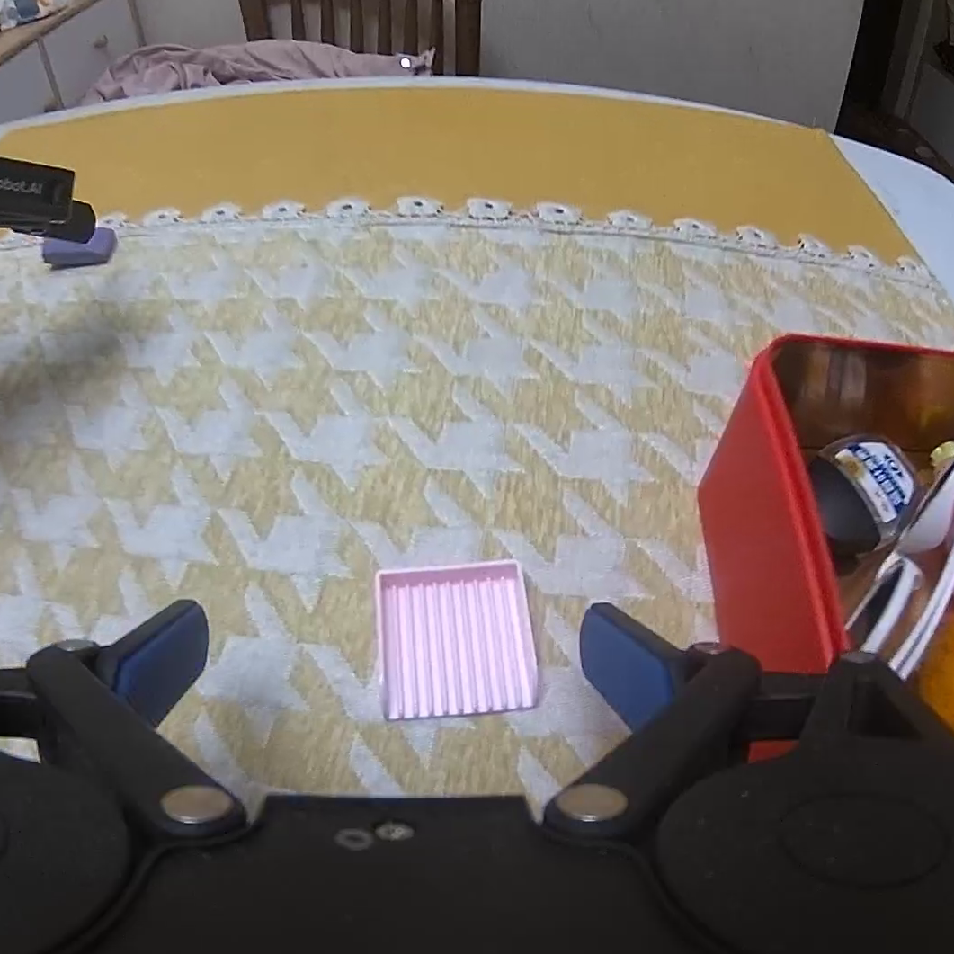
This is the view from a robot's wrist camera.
> Suppose a robot drags the red tin box at (753,508) a little to the right. Relative to the image, is that away from the centre or toward the centre?
away from the centre
> In normalised coordinates running from -1 at the right edge to +1 at the left edge, is the red tin box at (753,508)'s horizontal coordinate positive or negative?
negative
